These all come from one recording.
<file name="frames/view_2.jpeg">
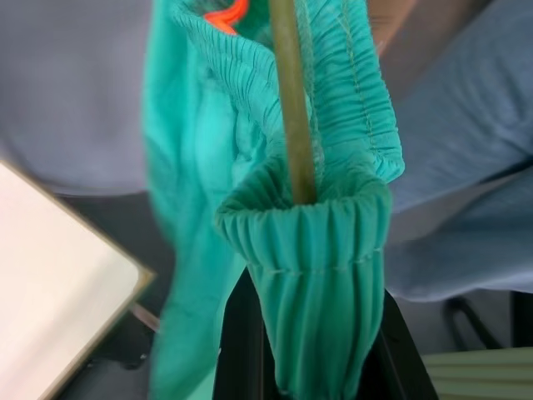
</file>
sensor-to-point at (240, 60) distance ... 4.2 in
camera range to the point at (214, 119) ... 5.9 in
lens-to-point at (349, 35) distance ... 4.2 in
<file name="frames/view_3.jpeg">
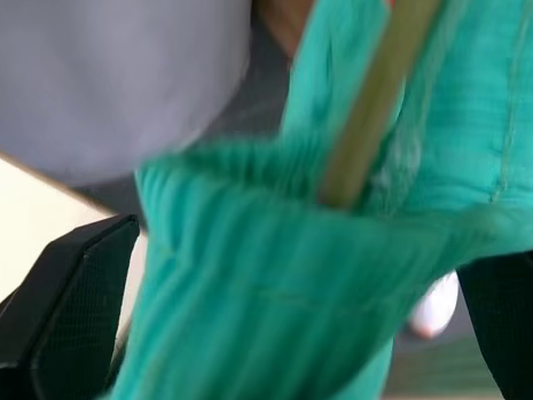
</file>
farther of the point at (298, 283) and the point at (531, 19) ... The point at (531, 19)
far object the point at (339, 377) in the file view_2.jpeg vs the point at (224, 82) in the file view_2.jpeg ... The point at (224, 82) in the file view_2.jpeg
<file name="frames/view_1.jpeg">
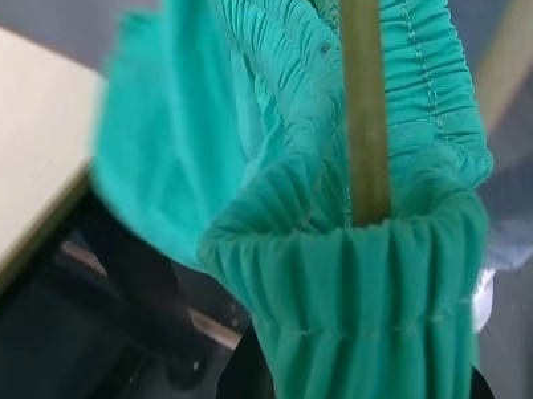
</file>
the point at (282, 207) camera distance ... 2.7 in
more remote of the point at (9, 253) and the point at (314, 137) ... The point at (9, 253)
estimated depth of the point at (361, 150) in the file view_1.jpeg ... 2.5 in
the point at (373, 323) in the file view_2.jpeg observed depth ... 2.4 in
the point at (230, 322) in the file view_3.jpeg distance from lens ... 2.4 in
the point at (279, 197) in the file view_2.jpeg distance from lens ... 2.8 in
